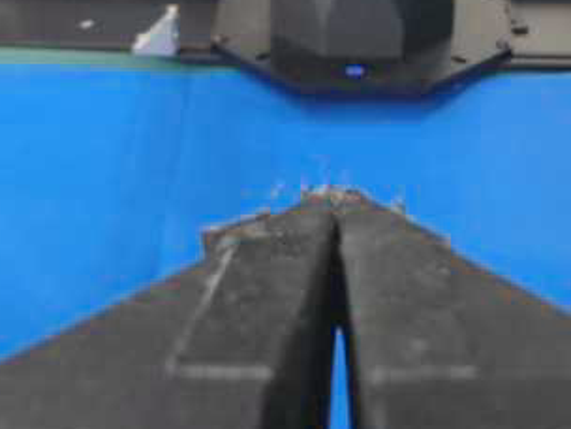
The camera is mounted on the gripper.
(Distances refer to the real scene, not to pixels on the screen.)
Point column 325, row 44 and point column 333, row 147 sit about 9.0 cm from each other.
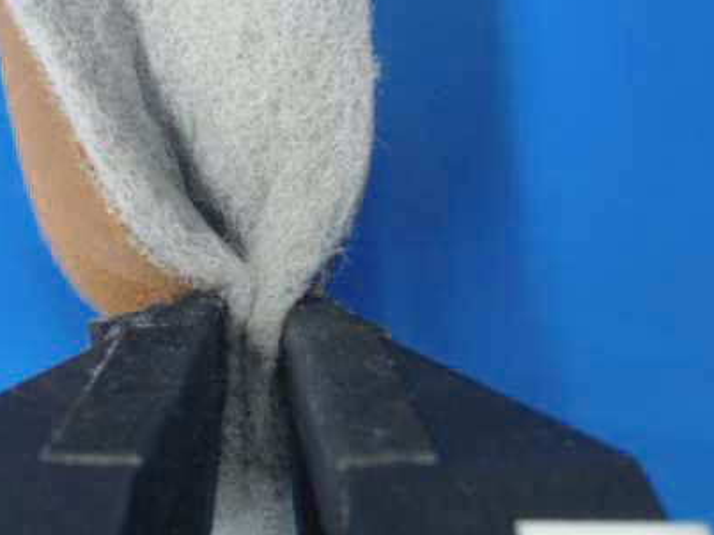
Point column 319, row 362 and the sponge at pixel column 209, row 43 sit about 6.1 cm from each other.
